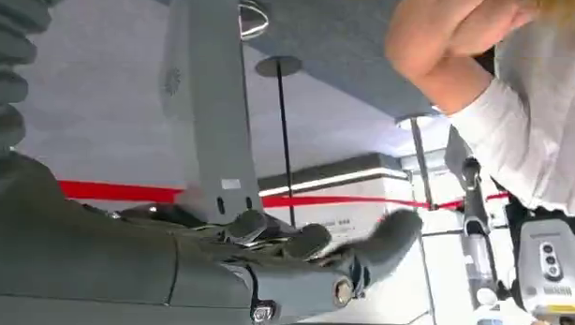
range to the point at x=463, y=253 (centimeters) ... 520.3
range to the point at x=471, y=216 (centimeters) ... 170.7
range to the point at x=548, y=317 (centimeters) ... 143.1
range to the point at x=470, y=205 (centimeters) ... 172.3
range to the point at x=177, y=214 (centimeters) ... 117.0
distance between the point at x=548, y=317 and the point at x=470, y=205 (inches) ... 19.4
